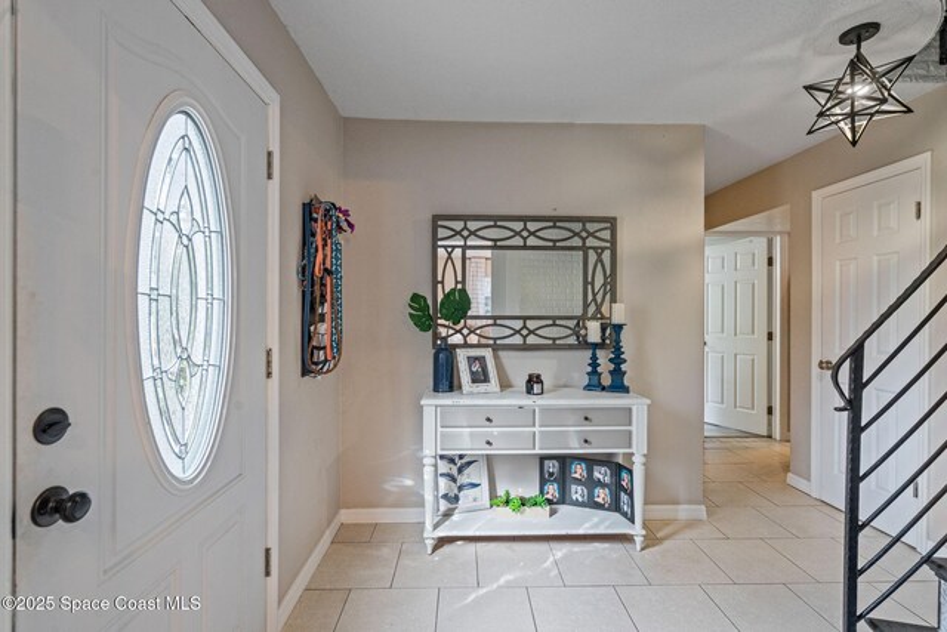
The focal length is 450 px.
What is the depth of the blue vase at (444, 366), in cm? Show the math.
Opposite edges: (443, 339), (443, 393)
Real span ≈ 31.4 cm
Span in the image = 393 - 339 = 54 px
Depth = focal length · real span / span in the image = 450 · 31.4 / 54 = 261.7 cm
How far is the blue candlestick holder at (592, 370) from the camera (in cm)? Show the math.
Opposite edges: (599, 343), (592, 391)
Real span ≈ 29.0 cm
Span in the image = √((599 - 592)² + (391 - 343)²) = 49 px
Depth = focal length · real span / span in the image = 450 · 29.0 / 49 = 266.3 cm
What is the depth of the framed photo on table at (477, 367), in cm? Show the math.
Opposite edges: (477, 347), (477, 393)
Real span ≈ 26.9 cm
Span in the image = 393 - 347 = 46 px
Depth = focal length · real span / span in the image = 450 · 26.9 / 46 = 263.2 cm
